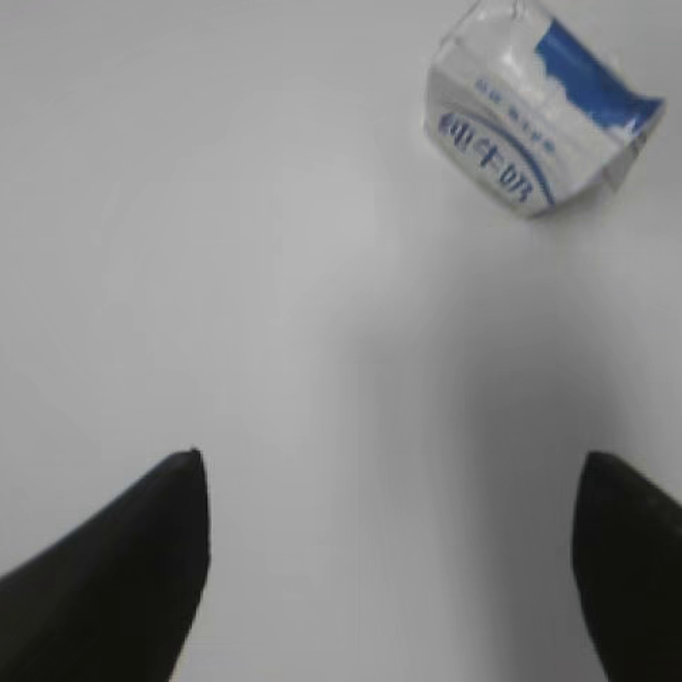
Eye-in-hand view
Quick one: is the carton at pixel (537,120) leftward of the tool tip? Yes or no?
No
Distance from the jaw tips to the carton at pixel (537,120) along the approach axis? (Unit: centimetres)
11.4
